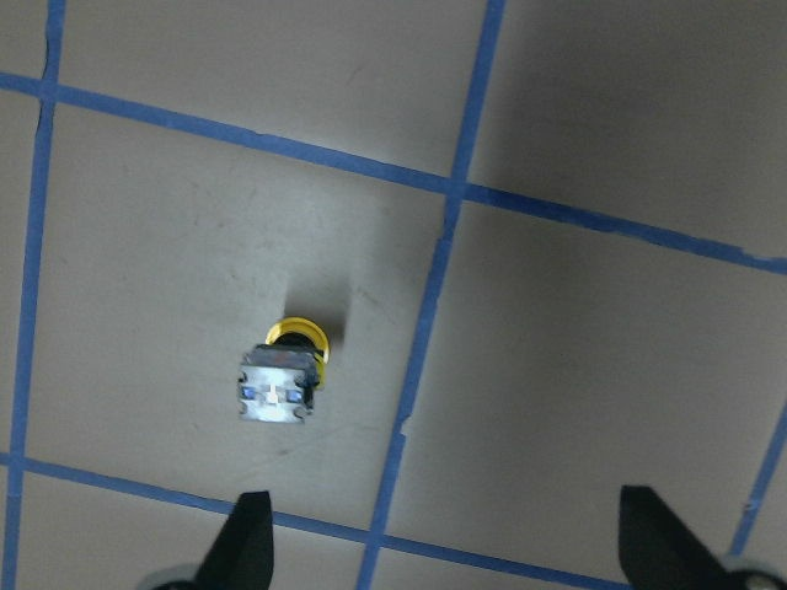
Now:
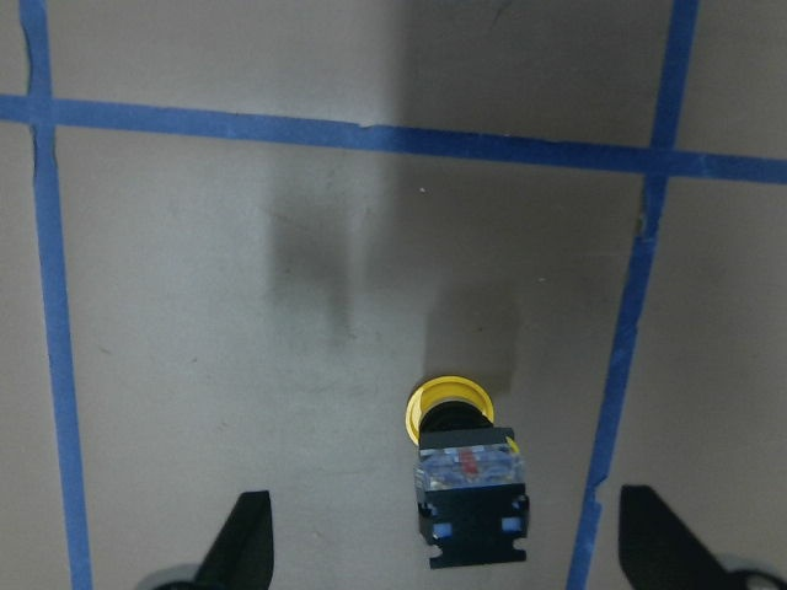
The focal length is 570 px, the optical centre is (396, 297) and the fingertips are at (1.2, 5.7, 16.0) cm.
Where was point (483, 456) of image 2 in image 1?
[291, 356]
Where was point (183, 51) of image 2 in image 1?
[148, 65]
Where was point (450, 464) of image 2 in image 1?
[267, 356]
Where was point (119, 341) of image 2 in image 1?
[75, 255]
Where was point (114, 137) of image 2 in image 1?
[94, 115]
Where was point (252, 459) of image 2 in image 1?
[154, 358]
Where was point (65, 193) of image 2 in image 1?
[55, 147]
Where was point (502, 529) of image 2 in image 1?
[289, 399]
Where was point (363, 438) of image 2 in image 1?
[234, 355]
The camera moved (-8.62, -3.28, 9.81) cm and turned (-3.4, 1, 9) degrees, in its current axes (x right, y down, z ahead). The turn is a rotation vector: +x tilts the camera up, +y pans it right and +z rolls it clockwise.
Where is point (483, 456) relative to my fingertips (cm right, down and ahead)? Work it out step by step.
Match in image 1: (291, 356)
Lens distortion: small
Corrected for the turn = (291, 356) rotated by (3.4, -1, -9) degrees = (289, 339)
Parallax in x = 289 - 483 = -194 px
Pixels from centre = 289 - 396 = -107 px
Depth = (focal length * move right - pixels from centre * move ahead) / parallax = (570 * (-8.62) - (-107) * 9.81) / (-194) = (-4913.4 - (-1049.67)) / (-194) = -3863.73 / (-194) = 19.9 cm
Right of the camera = (x - centre x) * depth / focal length = (483 - 396) * 19.9 / 570 = 3.0 cm
Down from the camera = (y - centre y) * depth / focal length = (456 - 297) * 19.9 / 570 = 5.6 cm
Offset = (right, down, depth) - fingertips = (3.0, 5.6, 19.9) - (1.2, 5.7, 16.0) = (1.8, -0.1, 3.9) cm
Between the fingers? no
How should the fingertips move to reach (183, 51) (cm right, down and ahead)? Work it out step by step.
Match in image 1: (148, 65)
Lens distortion: small
Corrected for the turn = (148, 65) rotated by (3.4, -1, -9) degrees = (93, 67)
Parallax in x = 93 - 183 = -90 px
Pixels from centre = 93 - 396 = -303 px
Depth = (focal length * move right - pixels from centre * move ahead) / parallax = (570 * (-8.62) - (-303) * 9.81) / (-90) = (-4913.4 - (-2972.43)) / (-90) = -1940.97 / (-90) = 21.6 cm
Right of the camera = (x - centre x) * depth / focal length = (183 - 396) * 21.6 / 570 = -8.1 cm
Down from the camera = (y - centre y) * depth / focal length = (51 - 297) * 21.6 / 570 = -9.3 cm
Offset = (right, down, depth) - fingertips = (-8.1, -9.3, 21.6) - (1.2, 5.7, 16.0) = (-9.3, -15.0, 5.6) cm
Between the fingers? no
